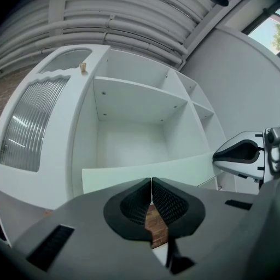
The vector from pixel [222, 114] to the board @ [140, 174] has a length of 984 millimetres.
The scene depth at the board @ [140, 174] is 117 millimetres.
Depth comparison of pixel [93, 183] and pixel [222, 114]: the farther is pixel [222, 114].
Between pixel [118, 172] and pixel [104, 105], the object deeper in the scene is pixel [104, 105].
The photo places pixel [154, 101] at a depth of 323 millimetres.
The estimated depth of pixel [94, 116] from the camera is 310 millimetres.
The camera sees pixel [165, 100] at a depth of 320 millimetres.
